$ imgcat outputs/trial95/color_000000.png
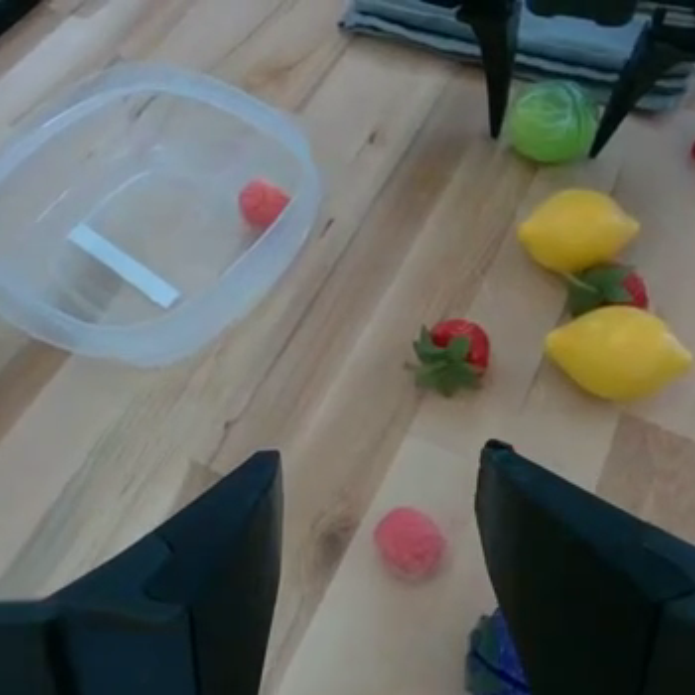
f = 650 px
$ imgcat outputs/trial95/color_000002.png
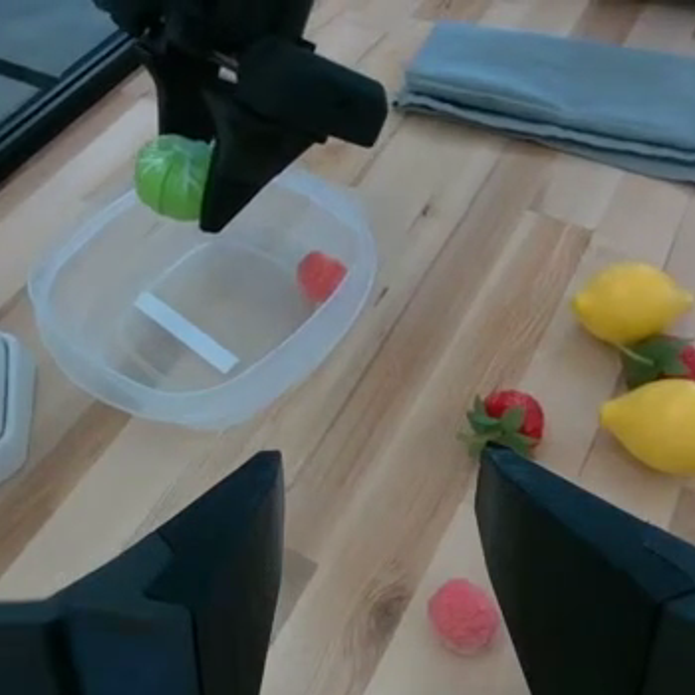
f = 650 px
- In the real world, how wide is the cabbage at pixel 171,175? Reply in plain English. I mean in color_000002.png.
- Probably around 0.038m.
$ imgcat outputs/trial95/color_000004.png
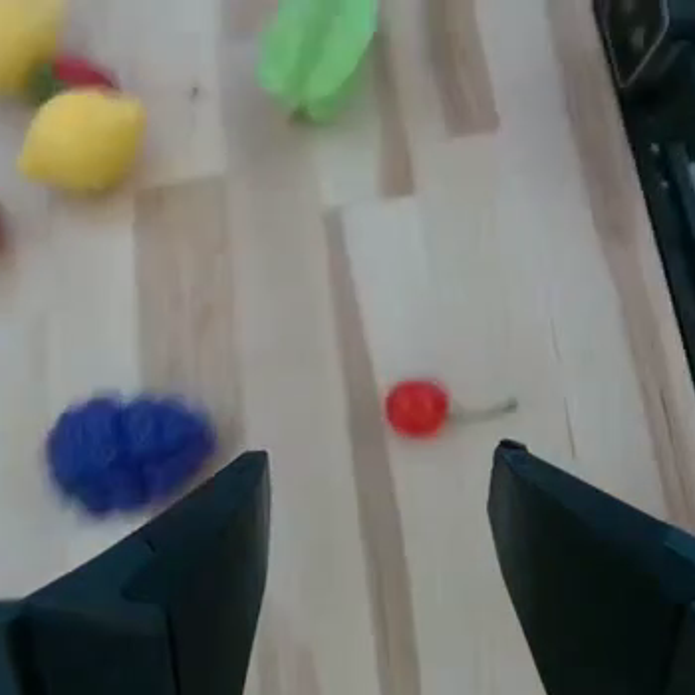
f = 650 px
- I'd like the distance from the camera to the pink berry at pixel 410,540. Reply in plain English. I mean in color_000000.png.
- Depth: 0.264m.
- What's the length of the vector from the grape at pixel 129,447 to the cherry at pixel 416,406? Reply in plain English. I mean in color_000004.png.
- I'd say 0.110m.
